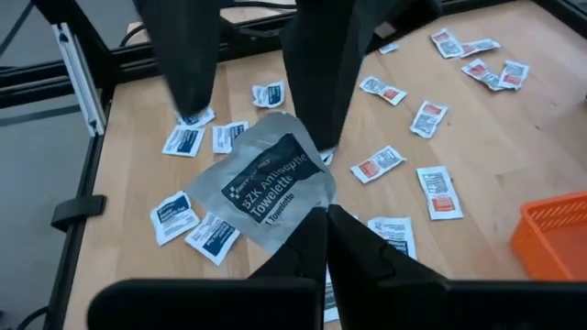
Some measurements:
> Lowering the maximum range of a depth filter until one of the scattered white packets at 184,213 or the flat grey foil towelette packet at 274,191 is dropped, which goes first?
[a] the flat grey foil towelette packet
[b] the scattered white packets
b
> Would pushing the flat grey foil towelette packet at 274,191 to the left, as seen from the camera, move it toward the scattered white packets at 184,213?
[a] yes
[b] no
a
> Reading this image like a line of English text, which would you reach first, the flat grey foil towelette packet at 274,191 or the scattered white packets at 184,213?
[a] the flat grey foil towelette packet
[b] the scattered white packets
b
